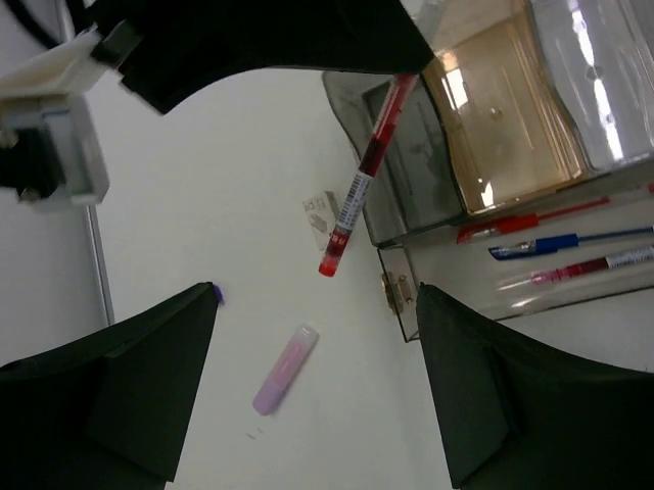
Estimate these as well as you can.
sideways offset of the pink highlighter from fingertips (cm; positive means right):
-2.4
the blue pen at pixel (x=539, y=247) lateral side:
right
hand lateral shift for the red pen at pixel (x=403, y=84) (cm; use signs: + is right):
4.2
measured depth of the red pen at pixel (x=403, y=84) (cm):
18.8
